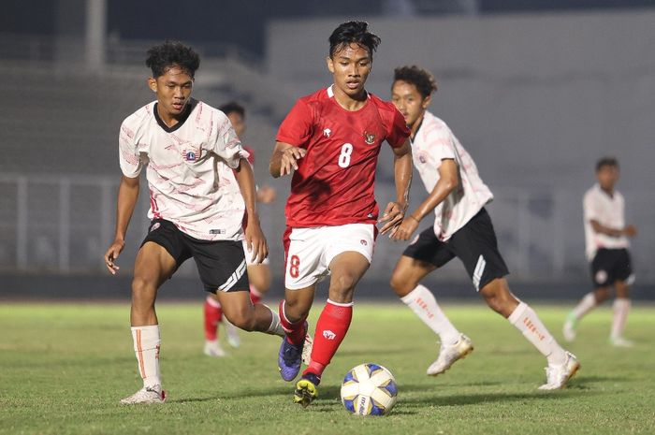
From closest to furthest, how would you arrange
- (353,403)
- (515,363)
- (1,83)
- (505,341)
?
(353,403) → (515,363) → (505,341) → (1,83)

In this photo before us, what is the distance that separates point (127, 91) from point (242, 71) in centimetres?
471

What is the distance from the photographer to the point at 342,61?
13914 millimetres

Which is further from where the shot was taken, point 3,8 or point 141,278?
point 3,8

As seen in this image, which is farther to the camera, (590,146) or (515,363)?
(590,146)

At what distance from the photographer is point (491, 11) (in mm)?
72187

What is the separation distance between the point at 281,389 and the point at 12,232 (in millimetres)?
38079

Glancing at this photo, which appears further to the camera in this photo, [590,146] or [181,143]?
[590,146]

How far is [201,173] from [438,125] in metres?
3.58

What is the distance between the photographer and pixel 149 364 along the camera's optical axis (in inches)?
559

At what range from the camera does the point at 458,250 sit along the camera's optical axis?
58.6 feet

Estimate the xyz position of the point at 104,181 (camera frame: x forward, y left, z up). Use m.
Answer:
(53.62, 5.23, 0.86)

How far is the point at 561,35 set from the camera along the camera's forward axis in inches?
2744

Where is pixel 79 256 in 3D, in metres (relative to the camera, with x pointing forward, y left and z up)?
(52.75, 5.73, -0.91)

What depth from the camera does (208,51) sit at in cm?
7081

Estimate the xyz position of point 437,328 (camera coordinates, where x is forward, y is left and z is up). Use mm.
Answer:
(18750, -901, -913)

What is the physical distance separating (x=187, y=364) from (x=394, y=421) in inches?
334

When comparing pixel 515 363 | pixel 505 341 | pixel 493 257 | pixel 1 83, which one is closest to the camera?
pixel 493 257

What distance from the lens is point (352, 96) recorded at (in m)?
14.2

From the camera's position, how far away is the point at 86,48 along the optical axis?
67.0 m

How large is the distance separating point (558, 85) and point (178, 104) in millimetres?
55895

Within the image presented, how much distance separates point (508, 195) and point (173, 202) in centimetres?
4335

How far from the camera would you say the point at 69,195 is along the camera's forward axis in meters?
52.9
